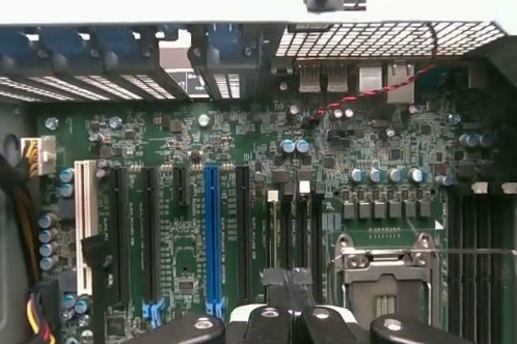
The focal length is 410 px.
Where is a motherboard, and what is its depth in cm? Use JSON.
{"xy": [210, 193], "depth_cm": 26.5}
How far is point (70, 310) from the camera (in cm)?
26.3
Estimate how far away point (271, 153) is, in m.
0.274
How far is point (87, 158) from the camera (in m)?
0.270
